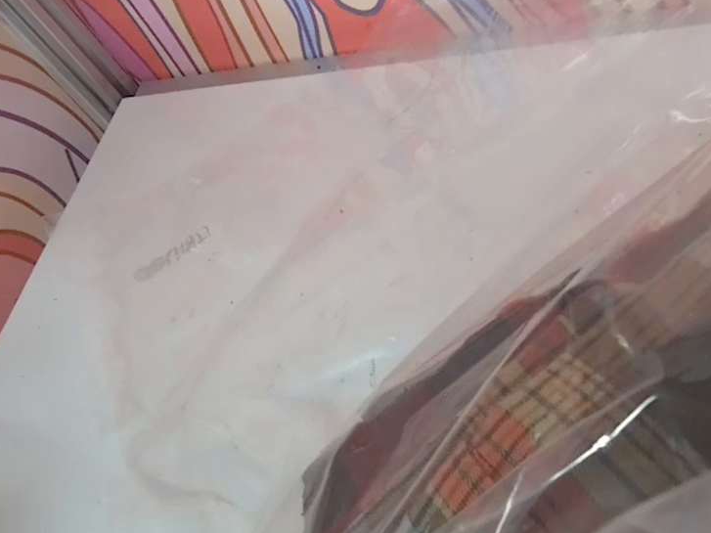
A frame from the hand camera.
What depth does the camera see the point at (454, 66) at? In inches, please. It's about 17.1 inches away.
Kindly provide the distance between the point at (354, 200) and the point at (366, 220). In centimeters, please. Approximately 1.9 centimeters.
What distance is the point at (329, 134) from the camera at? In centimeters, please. The camera is 45.4 centimeters from the point at (329, 134).
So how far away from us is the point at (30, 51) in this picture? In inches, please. The depth is 23.0 inches.
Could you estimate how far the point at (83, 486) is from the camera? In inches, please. The depth is 15.0 inches.
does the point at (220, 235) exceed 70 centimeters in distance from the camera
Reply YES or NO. NO
